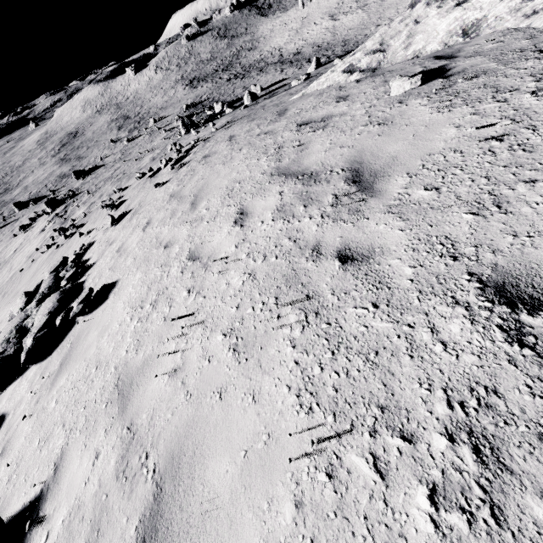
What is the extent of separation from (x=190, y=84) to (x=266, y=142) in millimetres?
75172

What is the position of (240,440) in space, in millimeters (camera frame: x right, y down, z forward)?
(-238, 1302, 2088)

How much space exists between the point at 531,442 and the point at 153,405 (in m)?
3.05

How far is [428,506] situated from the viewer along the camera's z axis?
4.54ft

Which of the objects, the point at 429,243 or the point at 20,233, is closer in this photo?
the point at 429,243

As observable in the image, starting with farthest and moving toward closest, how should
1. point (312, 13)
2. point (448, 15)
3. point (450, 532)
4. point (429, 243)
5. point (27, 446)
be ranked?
point (312, 13)
point (448, 15)
point (27, 446)
point (429, 243)
point (450, 532)

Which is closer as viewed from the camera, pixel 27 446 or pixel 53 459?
pixel 53 459

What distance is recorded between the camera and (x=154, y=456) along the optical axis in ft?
8.09

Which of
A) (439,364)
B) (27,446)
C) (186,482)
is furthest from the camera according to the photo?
(27,446)

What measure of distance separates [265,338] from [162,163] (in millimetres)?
10909

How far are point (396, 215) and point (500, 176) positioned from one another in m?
0.92

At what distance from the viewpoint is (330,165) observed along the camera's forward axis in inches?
166

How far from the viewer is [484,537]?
124 centimetres

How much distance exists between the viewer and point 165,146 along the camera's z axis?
27.3 meters

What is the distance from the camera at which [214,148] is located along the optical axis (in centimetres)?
923

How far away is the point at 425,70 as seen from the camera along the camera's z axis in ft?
16.9

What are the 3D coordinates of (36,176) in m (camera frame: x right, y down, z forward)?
(-49.68, -20.04, 57.50)

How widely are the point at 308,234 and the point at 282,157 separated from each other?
277cm

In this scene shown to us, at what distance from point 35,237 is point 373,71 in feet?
92.8

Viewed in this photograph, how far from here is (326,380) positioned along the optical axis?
6.77 ft

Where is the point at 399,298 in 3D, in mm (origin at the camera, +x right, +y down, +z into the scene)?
(1038, 217, 2207)

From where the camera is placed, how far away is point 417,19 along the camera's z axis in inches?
269

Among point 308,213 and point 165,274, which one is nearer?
point 308,213
